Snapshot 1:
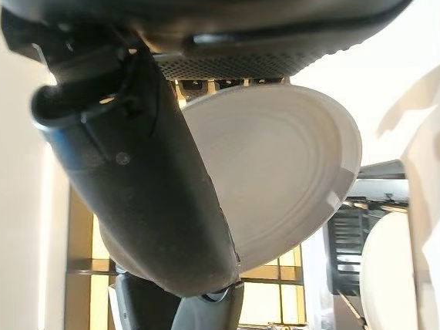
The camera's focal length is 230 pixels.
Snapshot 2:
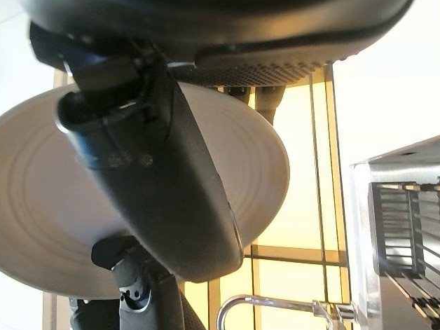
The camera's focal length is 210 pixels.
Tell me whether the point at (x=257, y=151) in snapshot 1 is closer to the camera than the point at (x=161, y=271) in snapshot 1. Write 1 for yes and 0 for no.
0
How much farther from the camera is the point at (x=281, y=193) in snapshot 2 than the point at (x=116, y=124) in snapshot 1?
10.2 centimeters
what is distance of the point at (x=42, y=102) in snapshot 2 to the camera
Around 8.5 centimeters
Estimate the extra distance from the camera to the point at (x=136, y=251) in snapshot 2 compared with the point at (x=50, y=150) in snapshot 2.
Around 4.0 centimeters
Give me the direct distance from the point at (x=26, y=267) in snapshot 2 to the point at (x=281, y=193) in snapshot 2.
Around 16.6 centimeters
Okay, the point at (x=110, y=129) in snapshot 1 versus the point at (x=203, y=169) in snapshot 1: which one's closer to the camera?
The point at (x=110, y=129) in snapshot 1
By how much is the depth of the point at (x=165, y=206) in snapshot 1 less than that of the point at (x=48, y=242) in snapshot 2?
6.5 centimeters
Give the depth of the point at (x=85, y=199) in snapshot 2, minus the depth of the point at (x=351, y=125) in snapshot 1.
-3.6 centimeters
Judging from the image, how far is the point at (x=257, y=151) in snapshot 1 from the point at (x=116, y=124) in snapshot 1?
Around 13.3 centimeters
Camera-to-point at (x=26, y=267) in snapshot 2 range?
Around 12.1 centimeters
